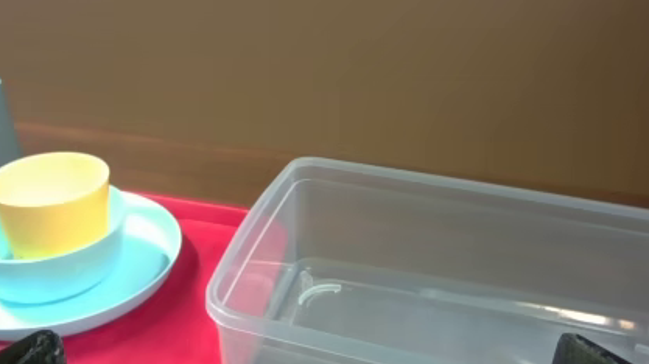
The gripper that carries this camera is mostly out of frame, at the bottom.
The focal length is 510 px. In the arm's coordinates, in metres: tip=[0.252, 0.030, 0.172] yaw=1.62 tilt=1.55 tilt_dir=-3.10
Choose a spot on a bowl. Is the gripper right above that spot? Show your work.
Bowl: at (41, 280)
Spot straight below the gripper: below the image
Error right in the image ≈ -0.164 m
Error up in the image ≈ 0.192 m
Image right, in the arm's axes = (cos(yaw), sin(yaw)) = (cos(1.62), sin(1.62)) = (-0.049, 0.999)
Image up, in the arm's axes = (-sin(yaw), cos(yaw)) = (-0.999, -0.049)
Move = error right × image right + error up × image up = -0.164 × (-0.049, 0.999) + 0.192 × (-0.999, -0.049) = (-0.184, -0.173) m
Goal = tip + move = (0.252, 0.030) + (-0.184, -0.173) = (0.068, -0.143) m
Distance to move = √((-0.184)² + (-0.173)²) = 0.253 m
Lined up (within 0.02 m)? 0.253 ≥ 0.02, so no
